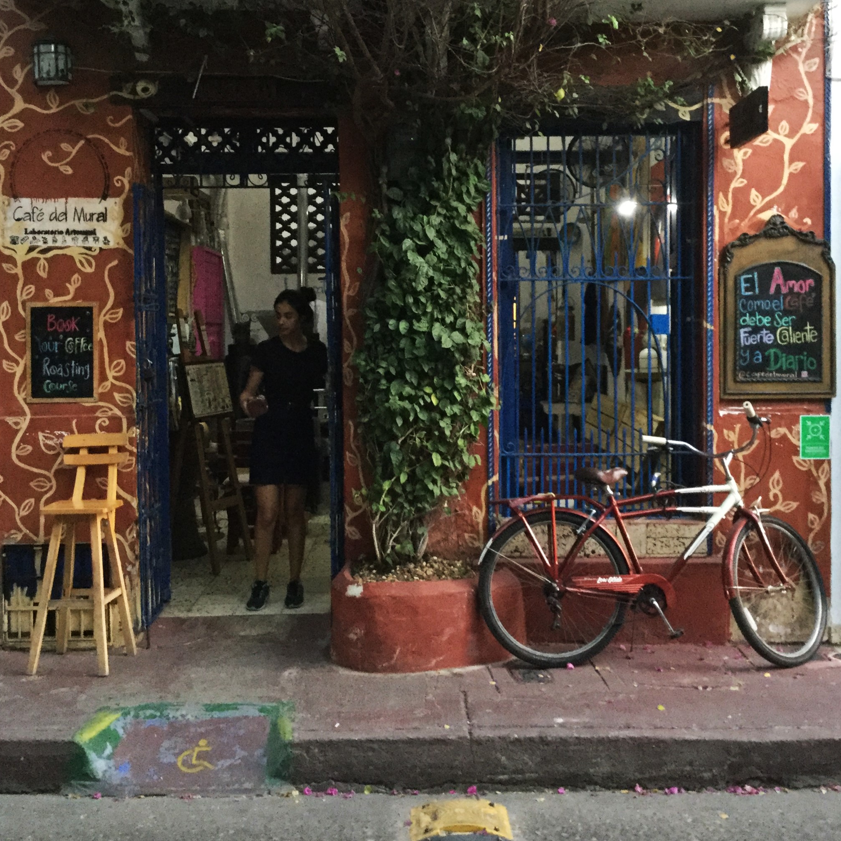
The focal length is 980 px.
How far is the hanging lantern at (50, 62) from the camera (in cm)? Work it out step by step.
Opposite edges: (52, 39), (52, 85)
Actual size ≈ 24.9 cm
Size in the image = 85 − 39 = 46 px
Distance from the camera = focal length × actual size / size in the image = 980 × 24.9 / 46 = 530.5 cm
